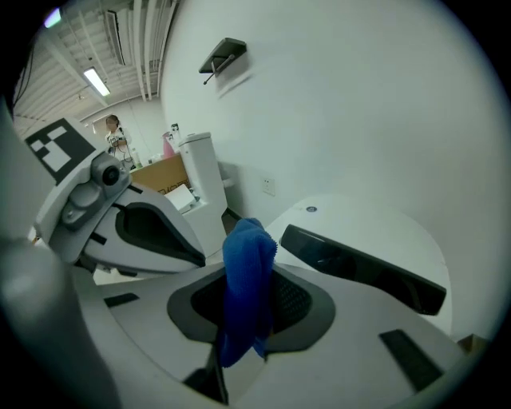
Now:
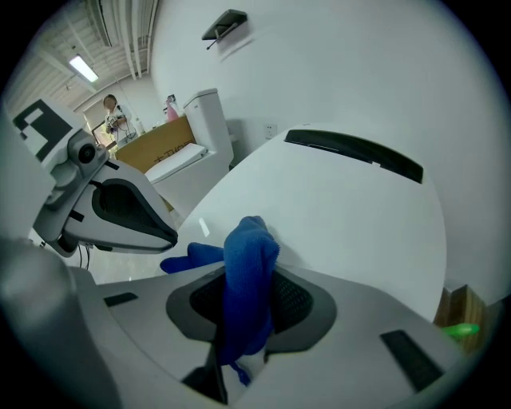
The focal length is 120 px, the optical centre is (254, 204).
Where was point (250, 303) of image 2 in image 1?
on the gripper
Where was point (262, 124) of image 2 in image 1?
[259, 175]
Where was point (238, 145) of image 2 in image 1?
[233, 193]
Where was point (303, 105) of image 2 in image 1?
[307, 164]
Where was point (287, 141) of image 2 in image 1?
[283, 245]
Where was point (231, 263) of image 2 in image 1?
on the gripper
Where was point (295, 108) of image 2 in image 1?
[297, 165]
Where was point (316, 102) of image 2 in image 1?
[324, 162]
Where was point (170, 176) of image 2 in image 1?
hidden
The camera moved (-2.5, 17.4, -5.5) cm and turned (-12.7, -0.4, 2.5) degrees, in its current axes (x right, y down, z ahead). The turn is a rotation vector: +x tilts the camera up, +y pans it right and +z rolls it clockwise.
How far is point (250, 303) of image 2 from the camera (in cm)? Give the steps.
In image 1: it moves with the camera, so can't triangulate
Depth by eye ≈ 6.8 cm
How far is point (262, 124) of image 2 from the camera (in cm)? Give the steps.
In image 1: (259, 175)
Lens distortion: too large to triangulate
Depth by eye ≈ 59.5 cm
